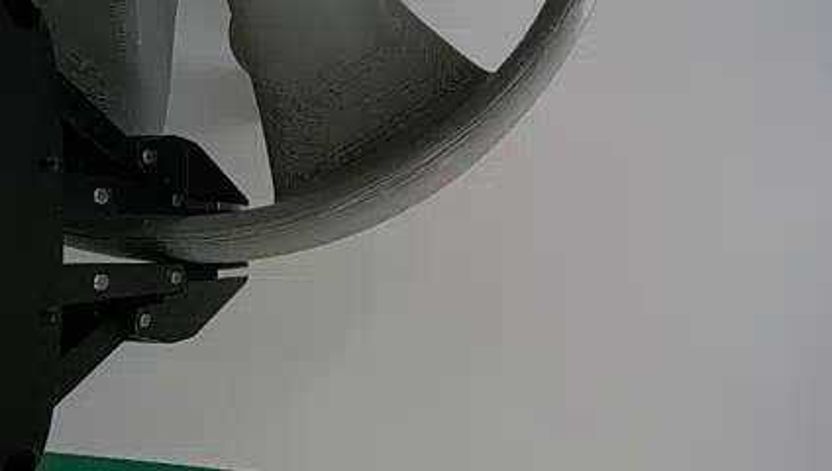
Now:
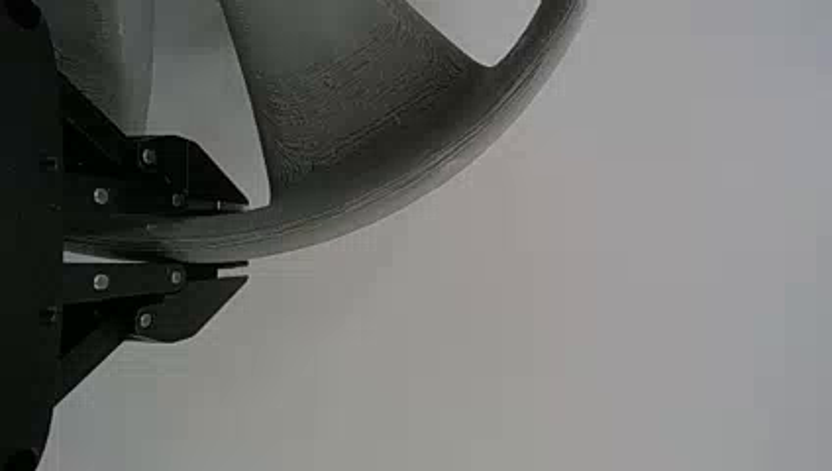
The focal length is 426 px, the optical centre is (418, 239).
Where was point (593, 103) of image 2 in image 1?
[551, 172]
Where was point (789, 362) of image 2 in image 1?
[715, 383]
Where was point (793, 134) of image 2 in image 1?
[712, 199]
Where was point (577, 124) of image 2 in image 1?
[539, 188]
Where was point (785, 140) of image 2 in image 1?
[705, 204]
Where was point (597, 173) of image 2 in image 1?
[554, 226]
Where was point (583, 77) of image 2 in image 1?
[544, 152]
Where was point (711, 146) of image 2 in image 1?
[646, 207]
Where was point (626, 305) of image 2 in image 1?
[578, 331]
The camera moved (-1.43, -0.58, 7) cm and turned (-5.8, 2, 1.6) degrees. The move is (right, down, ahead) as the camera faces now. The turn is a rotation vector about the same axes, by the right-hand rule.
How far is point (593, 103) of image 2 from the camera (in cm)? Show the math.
In image 1: (551, 172)
Lens distortion: small
With the camera's turn undone = (551, 172) rotated by (5.8, -2, -1.6) degrees = (535, 124)
Parallax in x = 535 - 593 = -58 px
Pixels from centre = 535 - 418 = 117 px
Depth = (focal length * move right - pixels from centre * move ahead) / parallax = (426 * (-1.43) - 117 * 7) / (-58) = (-609.18 - 819) / (-58) = -1428.18 / (-58) = 24.6 cm
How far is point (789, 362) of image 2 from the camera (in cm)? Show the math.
In image 1: (715, 383)
Lens distortion: small
With the camera's turn undone = (715, 383) rotated by (5.8, -2, -1.6) degrees = (689, 326)
Parallax in x = 689 - 789 = -100 px
Pixels from centre = 689 - 418 = 271 px
Depth = (focal length * move right - pixels from centre * move ahead) / parallax = (426 * (-1.43) - 271 * 7) / (-100) = (-609.18 - 1897) / (-100) = -2506.18 / (-100) = 25.1 cm
